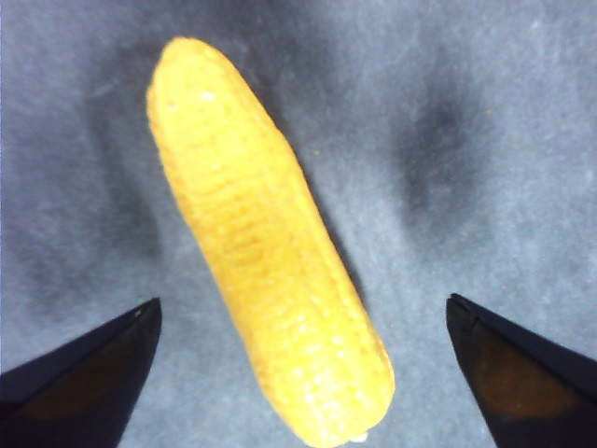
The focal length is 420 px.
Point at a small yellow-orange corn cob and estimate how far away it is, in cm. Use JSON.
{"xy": [270, 252], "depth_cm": 12.5}
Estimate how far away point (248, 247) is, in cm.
12.5
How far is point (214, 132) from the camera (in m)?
0.121
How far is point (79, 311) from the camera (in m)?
0.155
